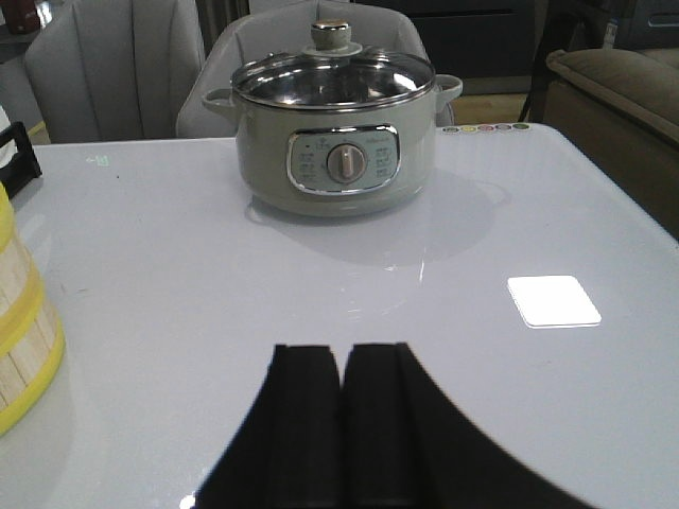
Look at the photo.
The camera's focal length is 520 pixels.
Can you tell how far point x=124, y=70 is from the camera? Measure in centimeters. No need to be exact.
145
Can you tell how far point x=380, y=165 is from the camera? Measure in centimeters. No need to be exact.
55
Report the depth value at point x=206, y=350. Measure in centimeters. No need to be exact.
44
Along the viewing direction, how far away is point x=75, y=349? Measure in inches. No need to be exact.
18
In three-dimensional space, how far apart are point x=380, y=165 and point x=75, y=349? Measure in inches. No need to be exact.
13
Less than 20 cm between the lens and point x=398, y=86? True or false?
false
